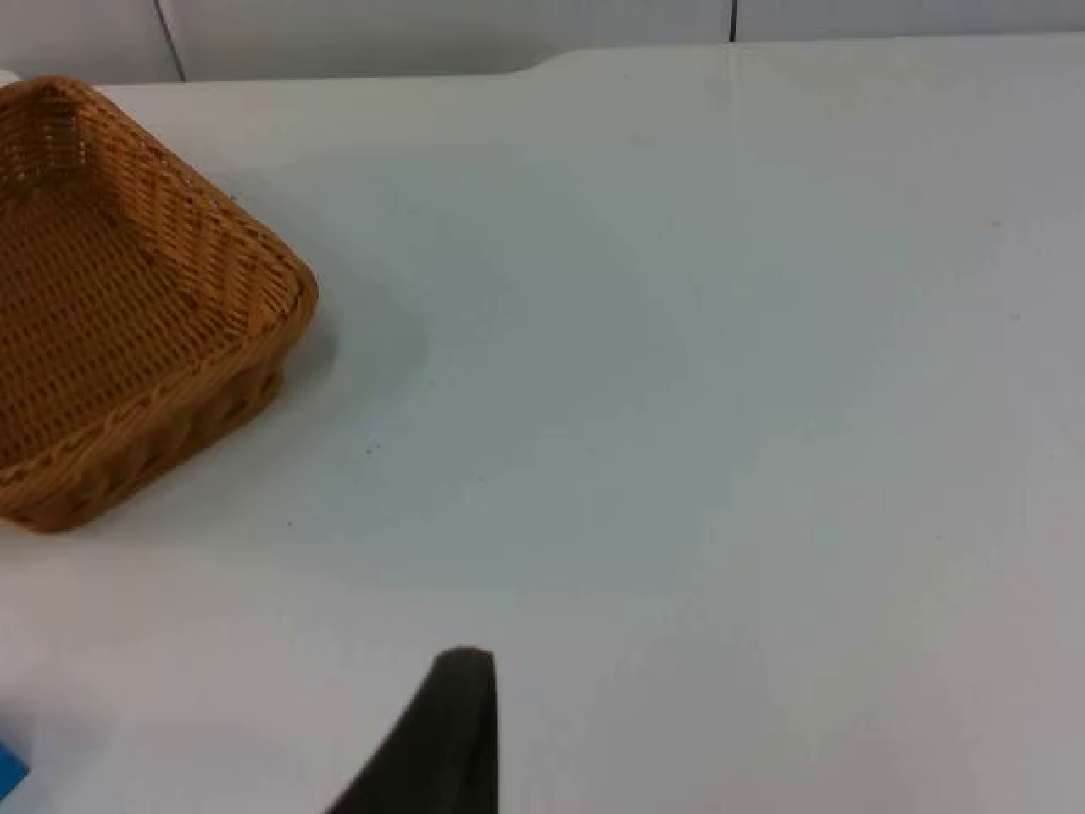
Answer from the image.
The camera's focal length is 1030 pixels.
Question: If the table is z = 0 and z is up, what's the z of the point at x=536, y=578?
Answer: approx. 0 mm

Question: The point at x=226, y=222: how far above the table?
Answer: approx. 64 mm

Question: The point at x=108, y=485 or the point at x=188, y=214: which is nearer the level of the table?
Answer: the point at x=108, y=485

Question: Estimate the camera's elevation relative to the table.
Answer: approx. 388 mm

